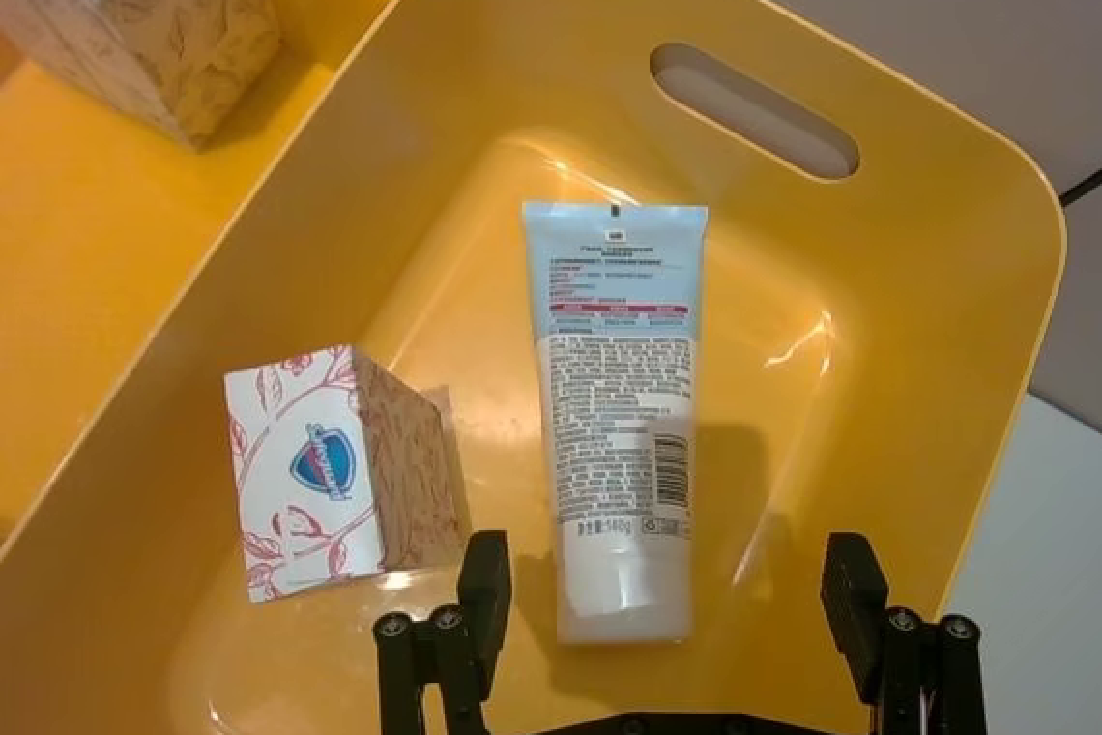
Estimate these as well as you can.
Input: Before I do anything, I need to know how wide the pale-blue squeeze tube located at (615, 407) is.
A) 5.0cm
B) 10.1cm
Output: A
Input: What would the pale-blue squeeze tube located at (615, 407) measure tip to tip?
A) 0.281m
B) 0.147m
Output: B
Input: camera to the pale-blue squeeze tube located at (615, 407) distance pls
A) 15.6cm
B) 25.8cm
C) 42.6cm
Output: B
